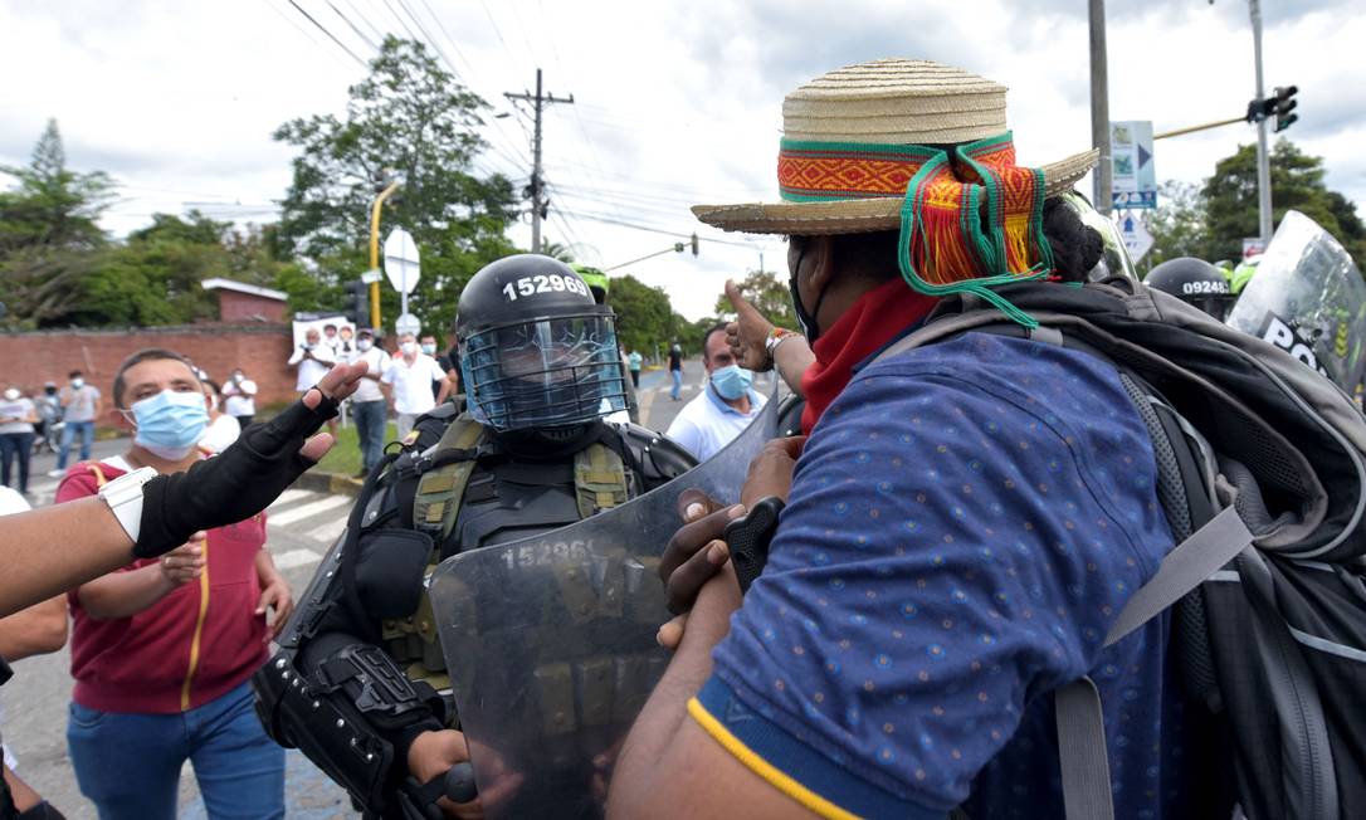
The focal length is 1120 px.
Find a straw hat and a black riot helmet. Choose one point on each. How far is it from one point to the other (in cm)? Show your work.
Straw hat: at (873, 146), depth ≈ 86.8 cm
Black riot helmet: at (537, 347), depth ≈ 171.2 cm
Gap in the image plane ≈ 38.5 cm
Depth gap = 171.2 - 86.8 = 84.4 cm
Total distance = √(gap in the image plane² + depth gap²) = √(38.5² + 84.4²) = 92.8 cm
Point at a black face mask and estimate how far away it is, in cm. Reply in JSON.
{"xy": [800, 308], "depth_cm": 95.2}
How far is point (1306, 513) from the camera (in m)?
0.771
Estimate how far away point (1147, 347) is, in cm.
80.0
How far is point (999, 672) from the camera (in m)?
0.647
